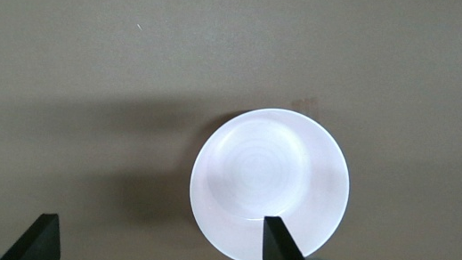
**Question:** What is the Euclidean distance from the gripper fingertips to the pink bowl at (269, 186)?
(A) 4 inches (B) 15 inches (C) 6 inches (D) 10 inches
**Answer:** C

